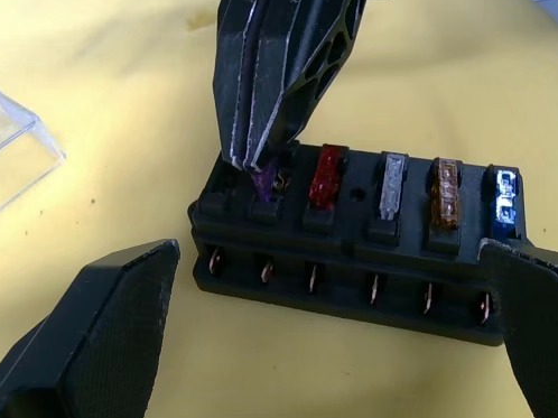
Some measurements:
**Question:** What's the distance from my viewpoint to the spot at pixel x=301, y=241?
**Answer:** That's 0.113 m.

**Question:** How far is the spot at pixel x=16, y=256 from where the picture was taken?
**Answer:** 0.149 m from the camera.

**Question:** What distance is the spot at pixel x=101, y=265 from the camera at?
**Answer:** Estimated at 0.078 m.

**Question:** How far does the spot at pixel x=321, y=392 lie from the point of view of this shot?
**Answer:** It's about 0.115 m away.

**Question:** What's the depth of the spot at pixel x=143, y=276 in this frame?
**Answer:** Looks like 0.079 m.

**Question:** Is distance camera to the spot at pixel x=22, y=247 smaller than 0.28 m? True or false?
**Answer:** True.

